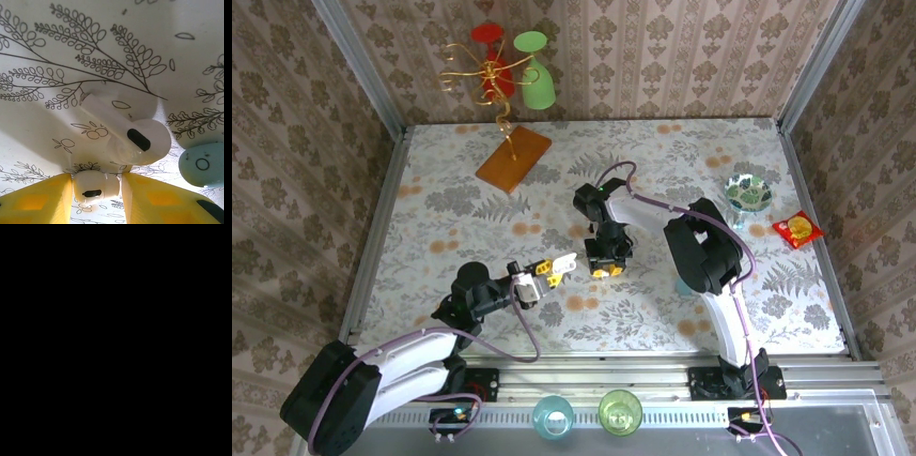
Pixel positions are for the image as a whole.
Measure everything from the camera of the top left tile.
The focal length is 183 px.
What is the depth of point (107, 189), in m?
0.087
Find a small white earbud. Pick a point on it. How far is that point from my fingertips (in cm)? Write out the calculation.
Where the fingertips would meet: at (97, 181), depth ≈ 9.3 cm
Small white earbud: at (96, 187), depth ≈ 8.4 cm
Ahead = object depth − fingertip depth = 8.4 − 9.3 = -0.9 cm
Right of the fingertips ≈ -0.1 cm
Down from the fingertips ≈ -0.1 cm
Straight-line distance = √(ahead² + right² + down²) = √((-0.9)² + (-0.1)² + (-0.1)²) = 0.9 cm
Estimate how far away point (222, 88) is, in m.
0.054
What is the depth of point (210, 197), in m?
0.096
